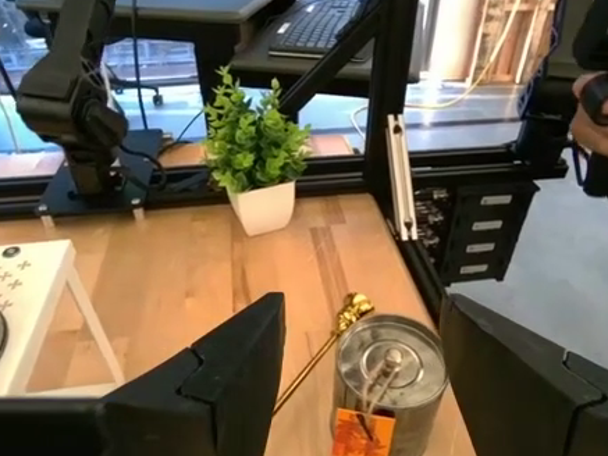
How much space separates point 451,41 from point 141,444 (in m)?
3.593

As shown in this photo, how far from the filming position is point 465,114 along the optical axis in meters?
2.927

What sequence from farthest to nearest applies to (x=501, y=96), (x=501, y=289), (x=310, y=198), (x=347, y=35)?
1. (x=501, y=96)
2. (x=501, y=289)
3. (x=310, y=198)
4. (x=347, y=35)

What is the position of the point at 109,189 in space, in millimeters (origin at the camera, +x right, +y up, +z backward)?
(-242, 47, -568)

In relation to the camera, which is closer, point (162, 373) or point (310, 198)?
point (162, 373)

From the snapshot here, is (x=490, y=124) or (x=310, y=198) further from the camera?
(x=490, y=124)

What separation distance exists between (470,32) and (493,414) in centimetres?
356.7

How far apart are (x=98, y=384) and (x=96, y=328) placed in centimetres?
7.8

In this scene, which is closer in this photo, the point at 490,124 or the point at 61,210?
the point at 61,210

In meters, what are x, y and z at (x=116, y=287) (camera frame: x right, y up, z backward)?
(-0.194, -0.061, -0.470)

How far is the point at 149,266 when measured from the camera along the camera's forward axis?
49.6 cm

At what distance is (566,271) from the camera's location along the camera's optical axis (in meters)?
1.708

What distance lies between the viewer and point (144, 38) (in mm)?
862

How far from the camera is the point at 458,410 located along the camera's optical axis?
1.184ft

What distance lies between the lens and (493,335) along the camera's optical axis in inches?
3.11

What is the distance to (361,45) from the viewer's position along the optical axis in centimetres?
49.5

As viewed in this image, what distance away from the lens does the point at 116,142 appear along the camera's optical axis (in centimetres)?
53.7

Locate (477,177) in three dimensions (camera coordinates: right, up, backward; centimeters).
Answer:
(24.3, 7.1, -61.9)

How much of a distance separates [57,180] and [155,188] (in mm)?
126

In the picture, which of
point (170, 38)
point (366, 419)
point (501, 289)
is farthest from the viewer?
point (501, 289)

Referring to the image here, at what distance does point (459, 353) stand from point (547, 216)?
2188mm

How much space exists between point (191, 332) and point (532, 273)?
1.614 metres

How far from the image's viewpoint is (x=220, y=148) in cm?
48.7
